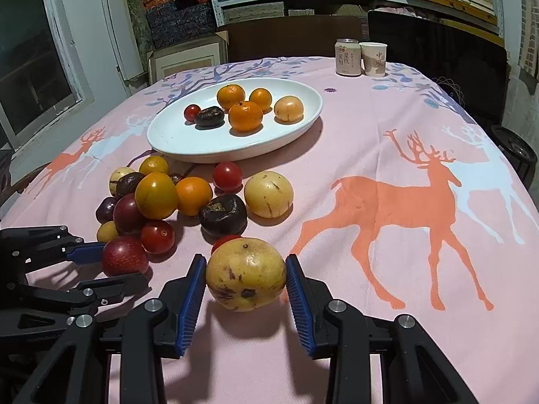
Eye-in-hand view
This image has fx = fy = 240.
To bring the paper cup to the middle of the view, should the image content be dragged right or left?
(A) left
(B) right
A
Suppose the dark fruit located at x=125, y=255 was accidentally set down in the yellow fruit located at x=245, y=271's spot. To return it, should it go right or left in this view?
(A) right
(B) left
B
Suppose the yellow fruit located at x=245, y=271 and the paper cup were shifted, keeping their distances from the camera, so it looked straight through both. Which would be in front, the yellow fruit located at x=245, y=271 or the paper cup?
(A) the yellow fruit
(B) the paper cup
A
To avoid crossing, the arm entering from the image's left edge should take which object, the paper cup or the yellow fruit located at x=245, y=271?
(A) the paper cup
(B) the yellow fruit
B
Moving the white plate located at x=172, y=137 the least distance sideways to touch a side border, which border, right or left, would it touch?
(A) left
(B) right
A
